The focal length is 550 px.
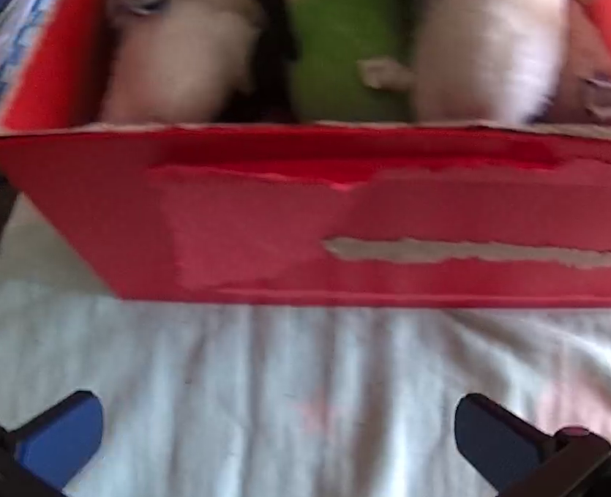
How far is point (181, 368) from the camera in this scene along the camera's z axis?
246mm

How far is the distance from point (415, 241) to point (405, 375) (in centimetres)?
7.4

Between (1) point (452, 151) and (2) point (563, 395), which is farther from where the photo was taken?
(2) point (563, 395)

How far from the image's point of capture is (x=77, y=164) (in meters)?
0.160

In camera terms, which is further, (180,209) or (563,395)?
(563,395)

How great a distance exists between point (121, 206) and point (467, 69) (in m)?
0.120

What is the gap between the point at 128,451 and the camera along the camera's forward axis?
0.229 metres

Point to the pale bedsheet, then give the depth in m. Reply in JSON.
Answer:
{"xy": [267, 386], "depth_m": 0.239}

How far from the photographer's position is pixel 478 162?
14.3 cm

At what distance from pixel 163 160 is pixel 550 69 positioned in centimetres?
11.7

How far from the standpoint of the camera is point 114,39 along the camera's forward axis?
228 millimetres

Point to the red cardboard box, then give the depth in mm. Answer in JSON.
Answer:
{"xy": [399, 225], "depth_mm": 182}

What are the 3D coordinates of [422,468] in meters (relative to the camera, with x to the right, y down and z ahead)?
(0.051, 0.094, 0.216)

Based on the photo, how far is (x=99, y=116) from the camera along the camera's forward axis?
0.217 meters

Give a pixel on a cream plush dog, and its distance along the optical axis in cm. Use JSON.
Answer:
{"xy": [179, 20], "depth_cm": 19.7}

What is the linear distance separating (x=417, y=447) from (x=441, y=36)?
0.540 ft

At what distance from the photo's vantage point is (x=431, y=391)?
23.2 cm

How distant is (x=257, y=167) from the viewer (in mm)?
150

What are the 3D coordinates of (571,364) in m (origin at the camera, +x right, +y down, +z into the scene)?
(0.124, 0.053, 0.229)

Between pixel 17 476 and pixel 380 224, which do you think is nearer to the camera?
pixel 17 476

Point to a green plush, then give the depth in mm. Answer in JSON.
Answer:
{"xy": [344, 27], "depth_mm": 190}
